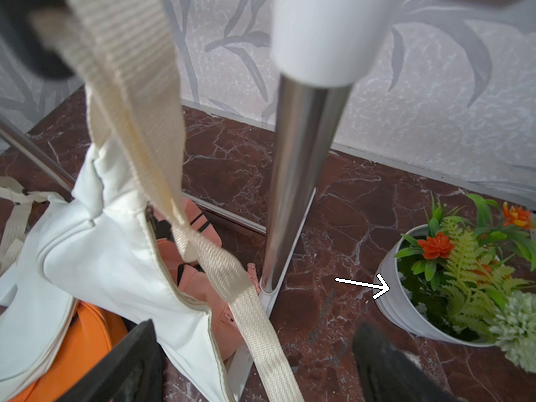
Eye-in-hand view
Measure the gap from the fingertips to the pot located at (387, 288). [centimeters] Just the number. 27.1
